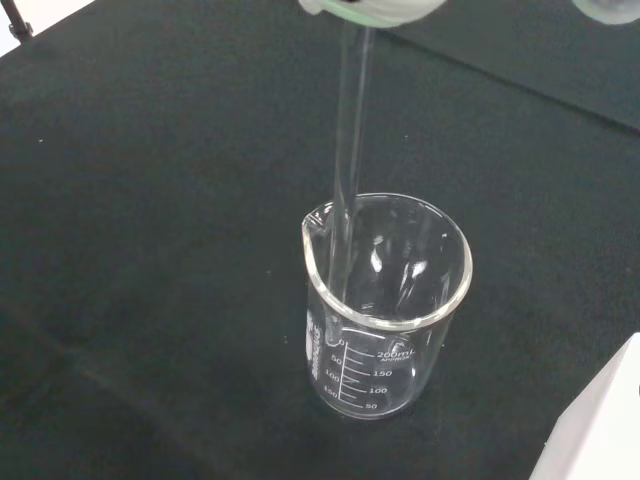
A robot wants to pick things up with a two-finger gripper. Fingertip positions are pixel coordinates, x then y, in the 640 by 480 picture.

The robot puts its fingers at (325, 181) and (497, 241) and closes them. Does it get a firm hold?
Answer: No

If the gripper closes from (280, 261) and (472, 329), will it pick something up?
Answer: Yes

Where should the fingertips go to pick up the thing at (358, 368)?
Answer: [[276, 272], [478, 314]]

